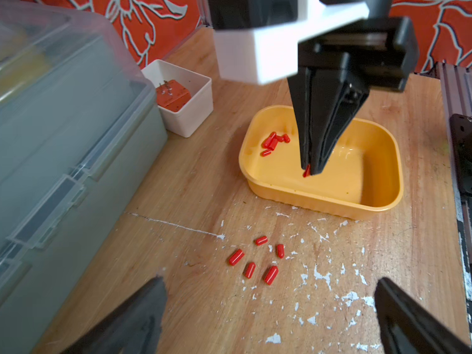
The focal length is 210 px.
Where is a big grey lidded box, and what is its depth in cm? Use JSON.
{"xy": [43, 131], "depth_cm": 22.3}
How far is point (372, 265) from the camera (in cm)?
30.6
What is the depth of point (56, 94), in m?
0.228
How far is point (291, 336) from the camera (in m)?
0.261
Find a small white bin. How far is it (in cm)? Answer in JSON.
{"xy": [190, 116], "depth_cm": 40.1}
